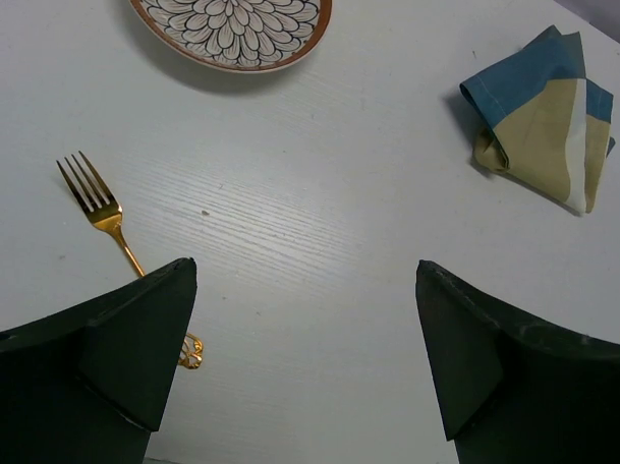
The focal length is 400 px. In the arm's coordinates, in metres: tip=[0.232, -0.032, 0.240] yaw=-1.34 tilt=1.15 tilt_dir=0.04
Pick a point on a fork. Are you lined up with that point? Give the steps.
Fork: pixel (103, 210)
Going straight down, the gripper lands at: (216, 296)
Gap right in the image ≈ -0.099 m
Gap up in the image ≈ 0.071 m
Image right, in the arm's axes = (cos(yaw), sin(yaw)) = (cos(-1.34), sin(-1.34)) = (0.229, -0.973)
Image up, in the arm's axes = (-sin(yaw), cos(yaw)) = (0.973, 0.229)
Move = gap right × image right + gap up × image up = -0.099 × (0.229, -0.973) + 0.071 × (0.973, 0.229) = (0.046, 0.113) m
Goal = tip + move = (0.232, -0.032) + (0.046, 0.113) = (0.278, 0.081) m
Length of the move = √(0.046² + 0.113²) = 0.122 m
Lined up (within 0.02 m)? 0.122 ≥ 0.02, so no
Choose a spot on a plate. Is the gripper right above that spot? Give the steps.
Plate: pixel (236, 23)
Going straight down, the gripper lands at: (216, 296)
Gap right in the image ≈ 0.001 m
Gap up in the image ≈ 0.273 m
Image right, in the arm's axes = (cos(yaw), sin(yaw)) = (cos(-1.34), sin(-1.34)) = (0.229, -0.973)
Image up, in the arm's axes = (-sin(yaw), cos(yaw)) = (0.973, 0.229)
Move = gap right × image right + gap up × image up = 0.001 × (0.229, -0.973) + 0.273 × (0.973, 0.229) = (0.266, 0.062) m
Goal = tip + move = (0.232, -0.032) + (0.266, 0.062) = (0.498, 0.030) m
Length of the move = √(0.266² + 0.062²) = 0.273 m
Lined up (within 0.02 m)? 0.273 ≥ 0.02, so no
